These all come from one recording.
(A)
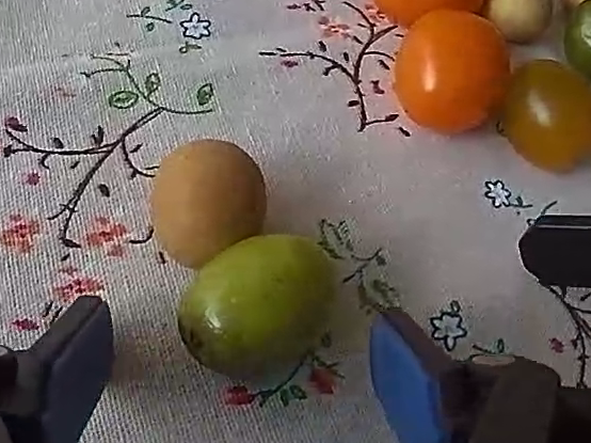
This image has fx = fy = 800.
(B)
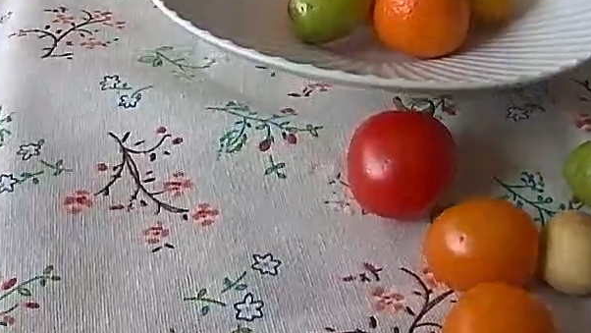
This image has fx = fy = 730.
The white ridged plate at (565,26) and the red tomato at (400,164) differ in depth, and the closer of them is the red tomato.
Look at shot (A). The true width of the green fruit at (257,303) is 3 centimeters.
